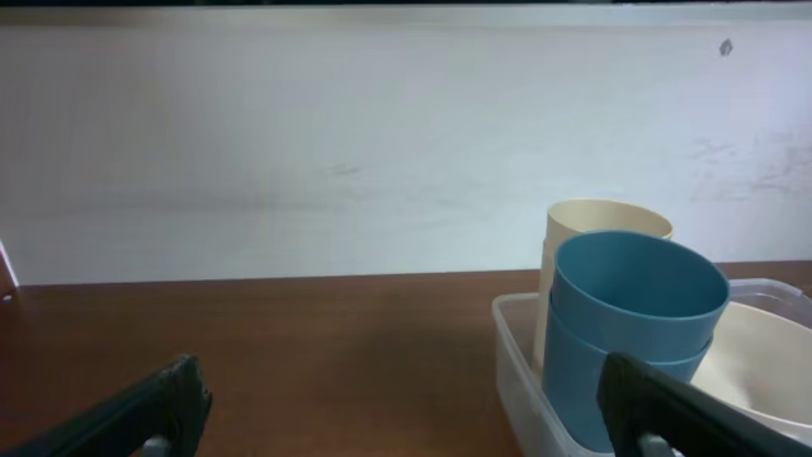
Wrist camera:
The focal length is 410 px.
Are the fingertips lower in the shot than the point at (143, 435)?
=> No.
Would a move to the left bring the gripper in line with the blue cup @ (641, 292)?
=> no
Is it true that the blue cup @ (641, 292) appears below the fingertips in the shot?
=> No.
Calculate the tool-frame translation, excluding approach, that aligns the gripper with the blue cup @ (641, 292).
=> The gripper should go 158 millimeters to the right and 87 millimeters down.
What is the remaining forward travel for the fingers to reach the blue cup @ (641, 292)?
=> Estimated 158 millimeters.
